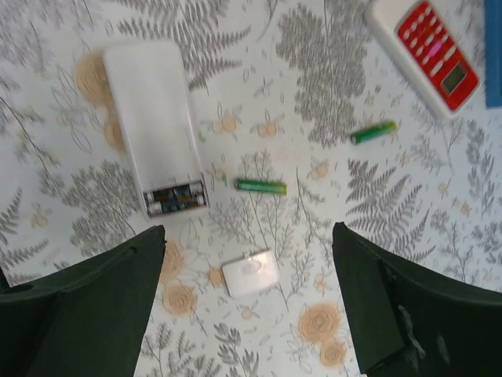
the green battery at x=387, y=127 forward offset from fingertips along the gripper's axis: 5.7 inches.
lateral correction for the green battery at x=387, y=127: Right.
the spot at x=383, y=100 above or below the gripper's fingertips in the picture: Above.
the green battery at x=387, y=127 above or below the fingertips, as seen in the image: Above.
